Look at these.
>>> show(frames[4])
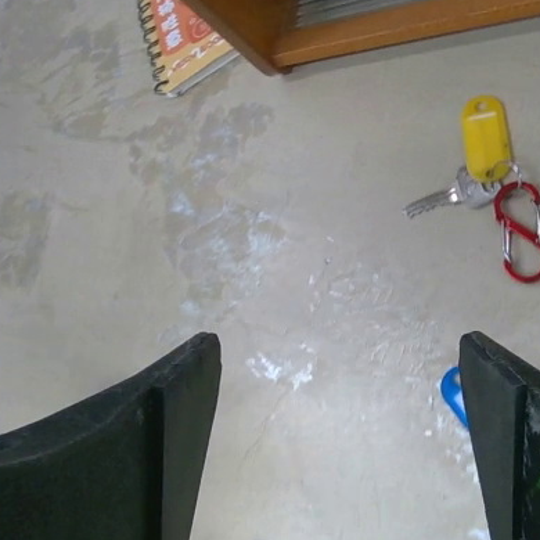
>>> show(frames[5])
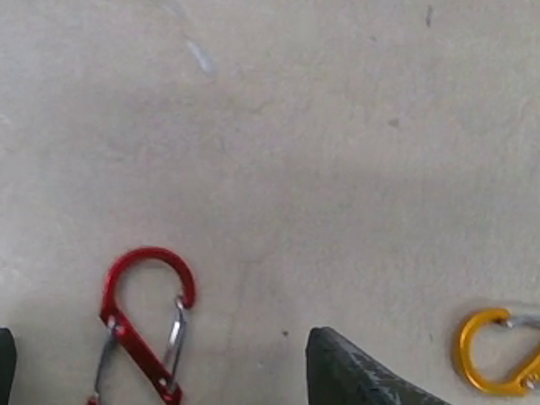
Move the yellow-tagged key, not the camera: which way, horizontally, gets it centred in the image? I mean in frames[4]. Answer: left
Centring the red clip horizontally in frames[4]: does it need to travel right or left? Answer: left
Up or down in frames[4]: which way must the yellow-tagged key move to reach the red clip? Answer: down
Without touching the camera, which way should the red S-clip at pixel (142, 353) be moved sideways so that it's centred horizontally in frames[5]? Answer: right
